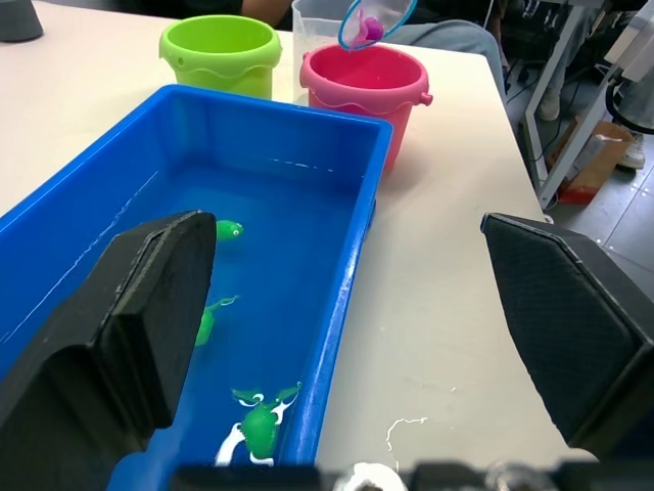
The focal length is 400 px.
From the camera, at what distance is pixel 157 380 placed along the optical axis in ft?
0.206

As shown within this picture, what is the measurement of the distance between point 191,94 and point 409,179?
0.206m

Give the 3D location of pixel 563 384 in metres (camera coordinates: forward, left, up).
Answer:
(0.068, -0.042, -0.025)

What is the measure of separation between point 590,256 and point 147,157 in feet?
0.976

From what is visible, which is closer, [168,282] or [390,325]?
[168,282]

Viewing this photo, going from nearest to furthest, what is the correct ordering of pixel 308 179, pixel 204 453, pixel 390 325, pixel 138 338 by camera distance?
pixel 138 338 < pixel 204 453 < pixel 390 325 < pixel 308 179

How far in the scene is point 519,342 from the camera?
0.273 ft

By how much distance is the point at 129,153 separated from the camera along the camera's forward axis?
0.272m

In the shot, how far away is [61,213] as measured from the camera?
0.222m

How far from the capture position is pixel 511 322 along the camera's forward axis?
0.087 metres

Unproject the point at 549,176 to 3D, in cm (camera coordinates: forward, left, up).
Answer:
(129.8, -74.8, 22.9)

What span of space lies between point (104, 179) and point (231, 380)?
0.508 ft

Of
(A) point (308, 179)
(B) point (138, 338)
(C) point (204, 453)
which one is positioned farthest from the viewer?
(A) point (308, 179)

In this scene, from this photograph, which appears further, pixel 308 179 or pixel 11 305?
pixel 308 179

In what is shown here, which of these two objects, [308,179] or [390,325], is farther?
[308,179]

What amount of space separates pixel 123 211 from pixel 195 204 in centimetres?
5.3

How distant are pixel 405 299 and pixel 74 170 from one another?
0.217 m

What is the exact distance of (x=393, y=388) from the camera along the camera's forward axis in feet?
0.702

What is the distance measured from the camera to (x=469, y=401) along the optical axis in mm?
210

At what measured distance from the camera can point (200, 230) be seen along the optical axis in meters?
0.084

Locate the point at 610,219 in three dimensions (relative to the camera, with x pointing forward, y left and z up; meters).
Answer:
(1.321, -0.978, 0.088)

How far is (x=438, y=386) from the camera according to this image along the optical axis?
0.217 m

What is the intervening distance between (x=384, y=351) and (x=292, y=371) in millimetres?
56
